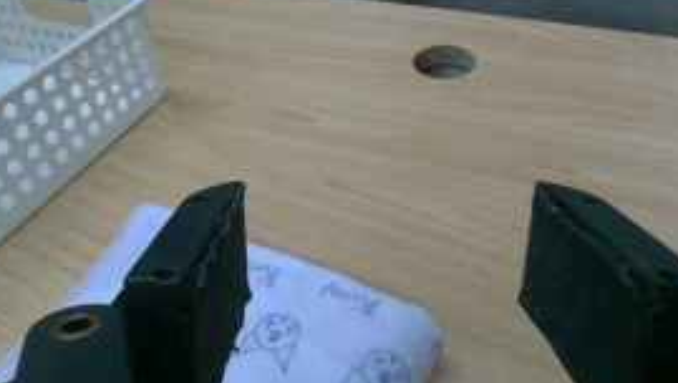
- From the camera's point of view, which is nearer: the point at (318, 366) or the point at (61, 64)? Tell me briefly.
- Should be the point at (318, 366).
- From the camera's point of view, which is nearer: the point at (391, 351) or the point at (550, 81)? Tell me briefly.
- Should be the point at (391, 351).
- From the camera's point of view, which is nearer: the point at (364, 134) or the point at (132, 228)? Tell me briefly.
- Should be the point at (132, 228).
